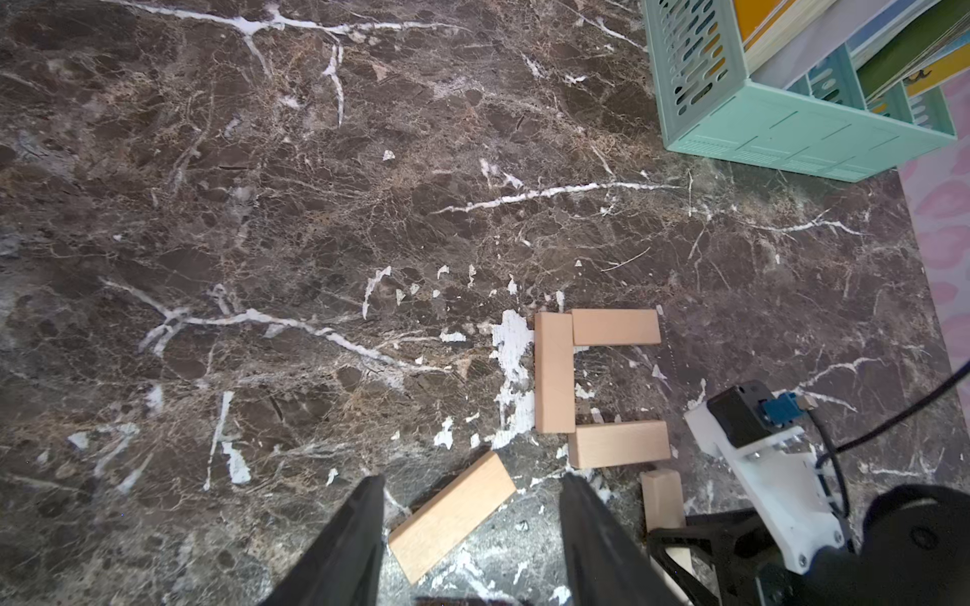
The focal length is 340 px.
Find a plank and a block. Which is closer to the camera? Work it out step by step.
Plank: pixel (604, 445), depth ≈ 27.0 cm
Block: pixel (463, 506), depth ≈ 23.4 cm
Depths: 23.4 < 27.0
Answer: block
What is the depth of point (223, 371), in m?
0.220
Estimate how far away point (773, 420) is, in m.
0.202
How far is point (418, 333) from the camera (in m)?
0.259
